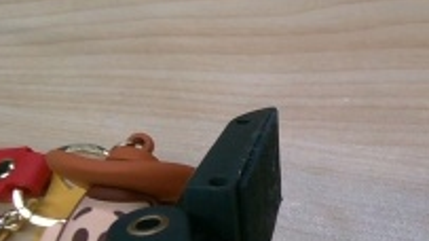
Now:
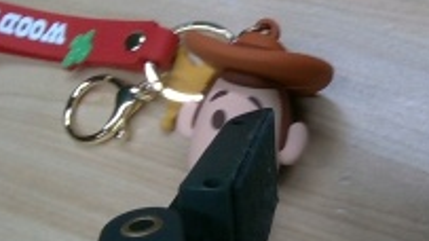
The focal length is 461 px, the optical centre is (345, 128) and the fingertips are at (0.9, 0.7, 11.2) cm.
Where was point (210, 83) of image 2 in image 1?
[77, 204]
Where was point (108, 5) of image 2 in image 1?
out of view
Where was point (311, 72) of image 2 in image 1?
[182, 180]
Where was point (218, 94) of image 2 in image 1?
[81, 212]
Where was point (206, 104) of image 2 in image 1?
[69, 224]
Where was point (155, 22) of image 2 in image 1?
[27, 148]
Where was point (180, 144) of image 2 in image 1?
out of view
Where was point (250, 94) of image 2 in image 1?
[116, 208]
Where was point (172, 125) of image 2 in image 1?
out of view
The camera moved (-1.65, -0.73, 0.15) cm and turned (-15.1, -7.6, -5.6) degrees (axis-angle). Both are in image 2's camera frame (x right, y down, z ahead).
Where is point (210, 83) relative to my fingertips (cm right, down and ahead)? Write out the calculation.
Same point in image 1: (77, 204)
Lens distortion: small
Without the rotation = (77, 204) rotated by (15.1, 7.6, 5.6) degrees = (154, 59)
Parallax in x = 154 − 210 = -56 px
Pixels from centre = 154 − 345 = -191 px
Depth = (focal length × move right − pixels from centre × move ahead) / parallax = (461 × (-1.65) − (-191) × 0.15) / (-56) = (-760.65 − (-28.65)) / (-56) = -732 / (-56) = 13.1 cm
Right of the camera = (x − centre x) × depth / focal length = (210 − 345) × 13.1 / 461 = -3.8 cm
Down from the camera = (y − centre y) × depth / focal length = (83 − 128) × 13.1 / 461 = -1.3 cm
Offset = (right, down, depth) − fingertips = (-3.8, -1.3, 13.1) − (0.9, 0.7, 11.2) = (-4.7, -2.0, 1.9) cm
Would the fingertips close on that exact spot? no
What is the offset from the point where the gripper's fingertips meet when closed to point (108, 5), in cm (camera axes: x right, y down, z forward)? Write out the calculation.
Same point in image 1: out of view, so can't triangulate
Depth ≈ 16.7 cm
Right of the camera = (x − centre x) × depth / focal length = (108 − 345) × 16.7 / 461 = -8.6 cm
Down from the camera = (y − centre y) × depth / focal length = (5 − 128) × 16.7 / 461 = -4.5 cm
Offset = (right, down, depth) − fingertips = (-8.6, -4.5, 16.7) − (0.9, 0.7, 11.2) = (-9.5, -5.2, 5.5) cm
Would the fingertips close on that exact spot? no
